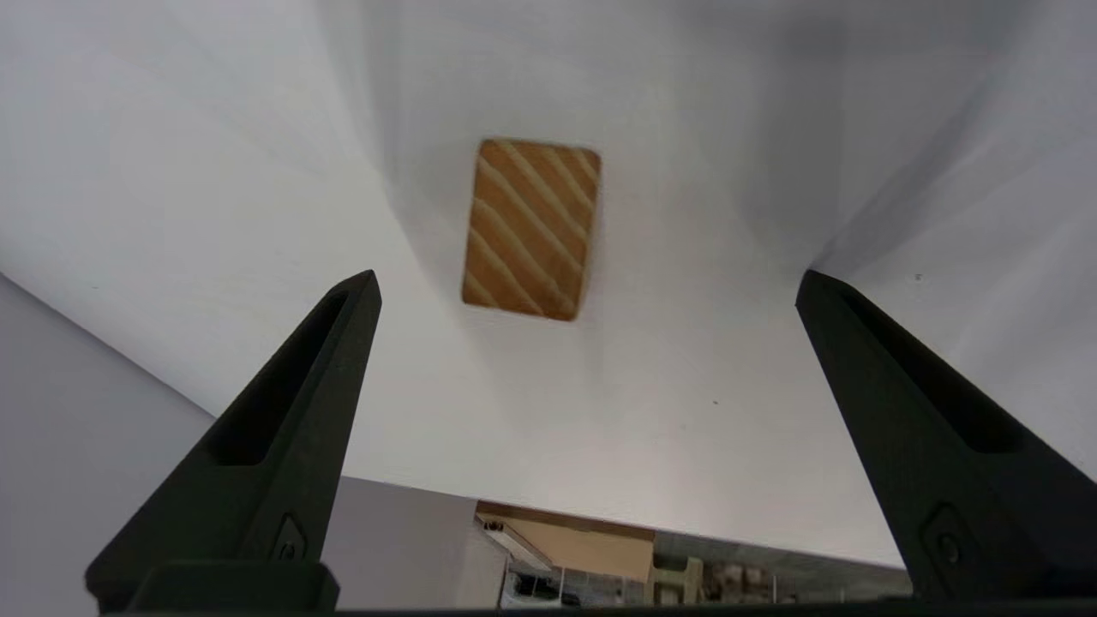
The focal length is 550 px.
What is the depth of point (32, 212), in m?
0.179
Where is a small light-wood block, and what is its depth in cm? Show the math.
Location: (532, 230)
Endpoints: (520, 314), (541, 143)
Size in pixels = sqrt((541 - 520)^2 + (314 - 143)^2) = 172 px
Actual size ≈ 3.6 cm
Depth = focal length * actual size / size in pixels = 550 * 3.6 / 172 = 11.5 cm
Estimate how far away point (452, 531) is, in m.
0.710
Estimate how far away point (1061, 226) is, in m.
0.104
